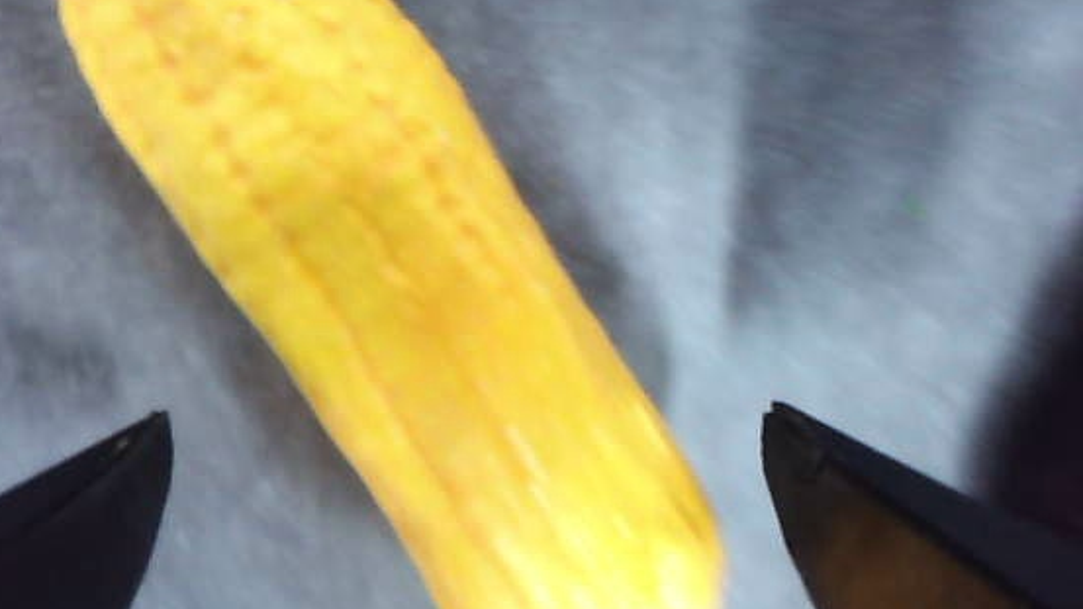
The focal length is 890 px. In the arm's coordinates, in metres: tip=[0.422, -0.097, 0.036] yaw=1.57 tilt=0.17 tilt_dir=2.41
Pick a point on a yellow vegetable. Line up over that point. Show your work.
Yellow vegetable: pixel (310, 140)
Spot straight below the gripper: (455, 378)
Gap right in the image ≈ -0.020 m
Gap up in the image ≈ 0.047 m
Image right, in the arm's axes = (cos(yaw), sin(yaw)) = (cos(1.57), sin(1.57)) = (0.001, 1.000)
Image up, in the arm's axes = (-sin(yaw), cos(yaw)) = (-1.000, 0.001)
Move = gap right * image right + gap up * image up = -0.020 * (0.001, 1.000) + 0.047 * (-1.000, 0.001) = (-0.047, -0.020) m
Goal = tip + move = (0.422, -0.097) + (-0.047, -0.020) = (0.375, -0.117) m
Length of the move = sqrt((-0.047)^2 + (-0.020)^2) = 0.051 m
Lined up already (within 0.02 m)? 0.051 >= 0.02, so no
